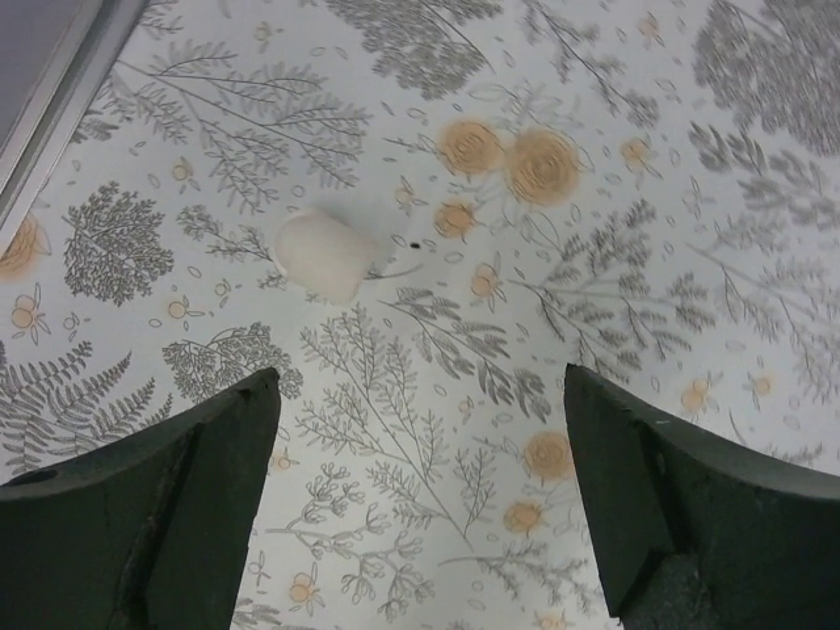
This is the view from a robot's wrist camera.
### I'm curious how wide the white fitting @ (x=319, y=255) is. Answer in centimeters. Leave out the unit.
3.2

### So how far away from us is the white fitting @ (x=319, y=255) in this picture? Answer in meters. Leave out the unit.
0.217

